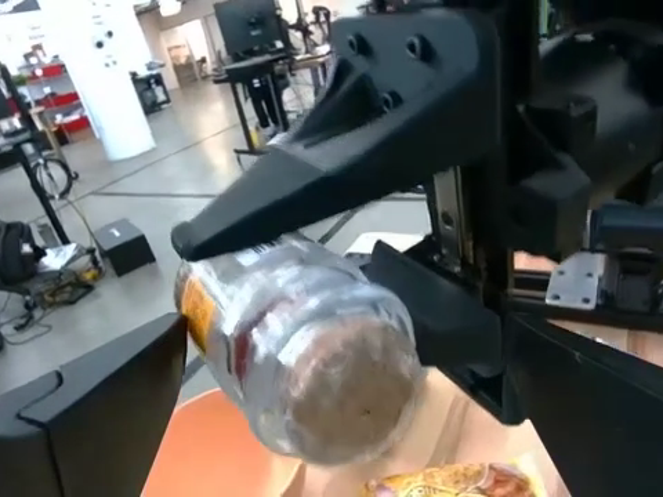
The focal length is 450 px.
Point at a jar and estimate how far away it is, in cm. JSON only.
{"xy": [304, 351], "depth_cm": 7.6}
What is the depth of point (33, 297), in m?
2.831
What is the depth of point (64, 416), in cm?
6.1
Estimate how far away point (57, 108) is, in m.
4.695
